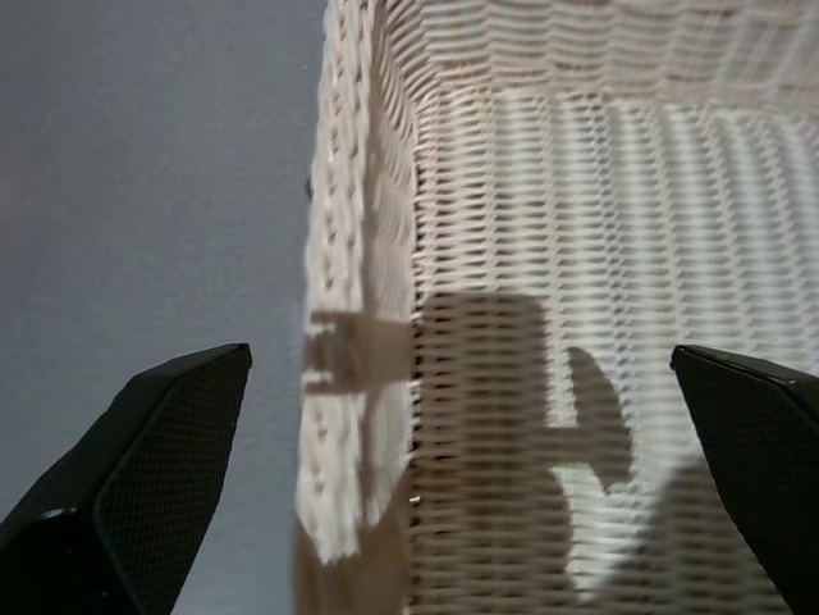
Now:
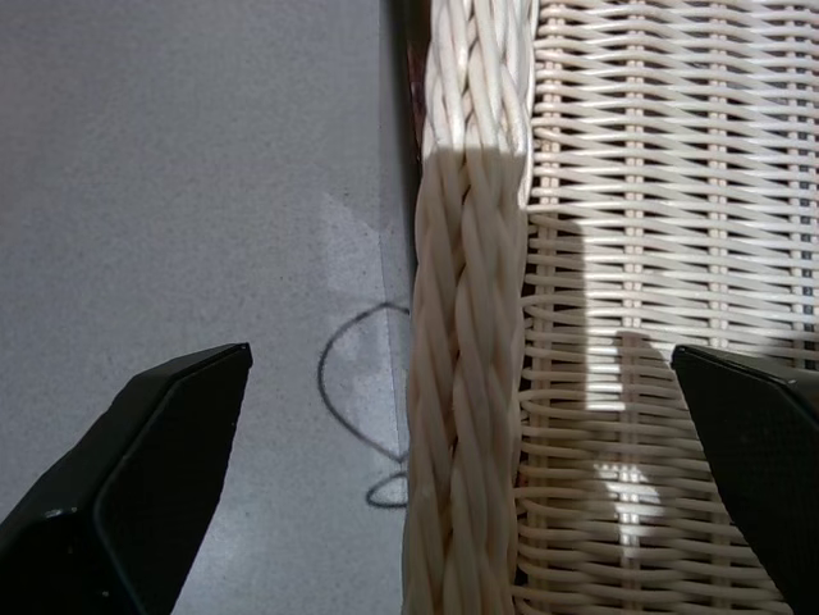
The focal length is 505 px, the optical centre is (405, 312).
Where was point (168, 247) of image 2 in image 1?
[143, 354]
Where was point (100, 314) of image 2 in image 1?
[78, 420]
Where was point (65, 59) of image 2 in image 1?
[50, 186]
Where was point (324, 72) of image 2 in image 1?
[284, 189]
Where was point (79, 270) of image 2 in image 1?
[59, 379]
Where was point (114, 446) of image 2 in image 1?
on the gripper
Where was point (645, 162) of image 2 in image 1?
[496, 327]
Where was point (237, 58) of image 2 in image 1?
[206, 180]
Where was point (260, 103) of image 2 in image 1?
[227, 218]
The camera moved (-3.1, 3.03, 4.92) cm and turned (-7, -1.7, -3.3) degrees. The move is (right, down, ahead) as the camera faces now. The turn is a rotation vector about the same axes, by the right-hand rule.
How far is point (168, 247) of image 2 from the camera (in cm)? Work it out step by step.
Match in image 1: (143, 354)
Lens distortion: small
Without the rotation = (143, 354) rotated by (7, 1.7, 3.3) degrees = (162, 278)
Disparity in y = 278 − 247 = 31 px
Pixels from centre = 278 − 312 = -34 px
Depth = (focal length × move down − pixels from centre × move ahead) / disparity = (505 × 3.03 − (-34) × 4.92) / 31 = (1530.15 − (-167.28)) / 31 = 1697.43 / 31 = 54.8 cm
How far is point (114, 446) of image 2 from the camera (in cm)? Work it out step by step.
Match in image 1: it moves with the camera, so can't triangulate
Estimated depth ≈ 7.0 cm
